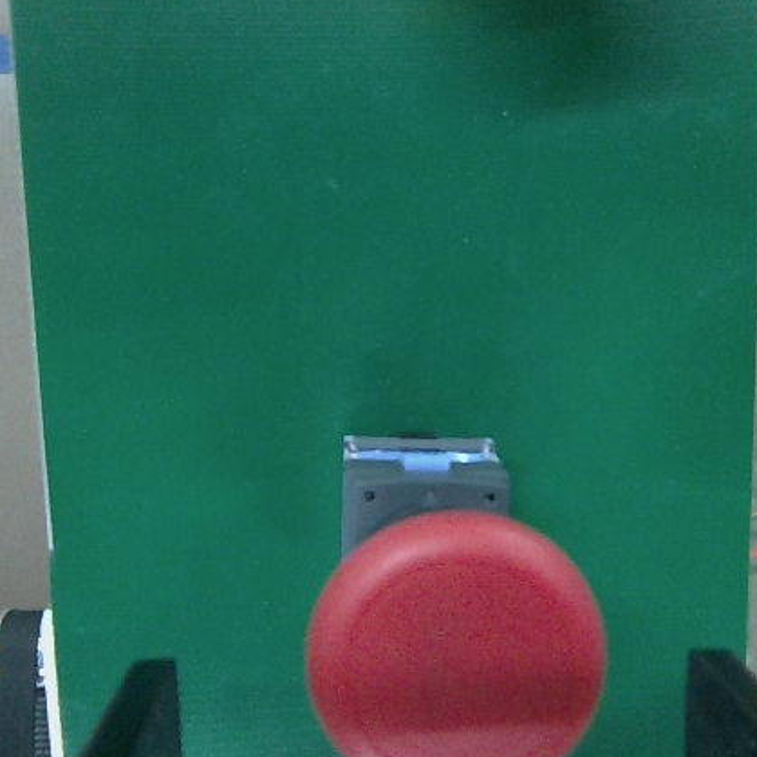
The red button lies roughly 2.5 cm from the fingertips.
